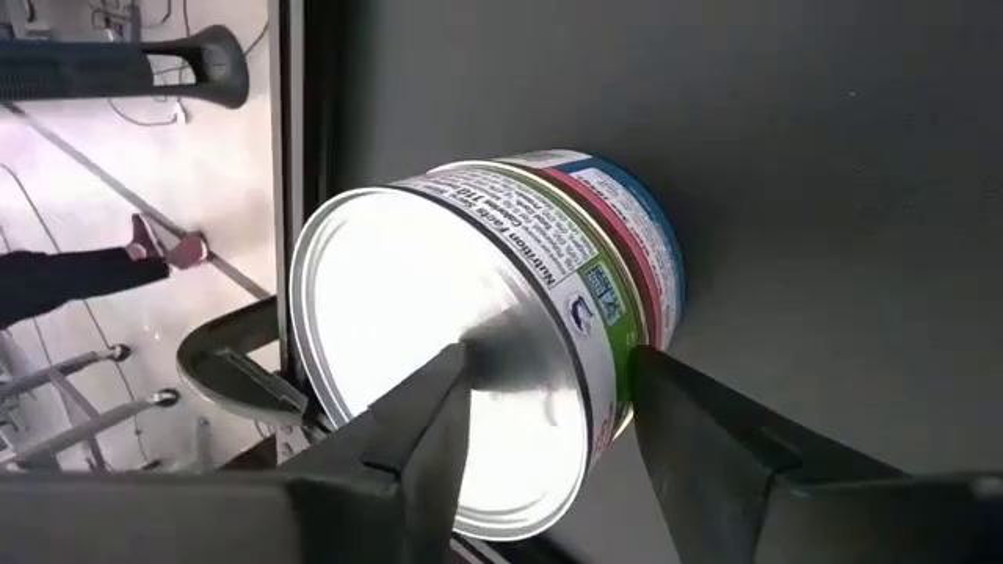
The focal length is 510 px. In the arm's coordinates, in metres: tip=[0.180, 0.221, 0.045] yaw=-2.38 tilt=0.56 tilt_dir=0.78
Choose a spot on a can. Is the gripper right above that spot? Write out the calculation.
Can: pixel (464, 253)
Where the gripper would land: (552, 375)
Offset right in the image ~ -0.011 m
Offset up in the image ~ 0.029 m
Image right, in the arm's axes = (cos(yaw), sin(yaw)) = (cos(-2.38), sin(-2.38)) = (-0.724, -0.690)
Image up, in the arm's axes = (-sin(yaw), cos(yaw)) = (0.690, -0.724)
Move = offset right * image right + offset up * image up = -0.011 * (-0.724, -0.690) + 0.029 * (0.690, -0.724) = (0.028, -0.013) m
Goal = tip + move = (0.180, 0.221) + (0.028, -0.013) = (0.208, 0.208) m
Length of the move = sqrt(0.028**2 + (-0.013)**2) = 0.031 m
Lined up (within 0.02 m)? 0.031 >= 0.02, so no
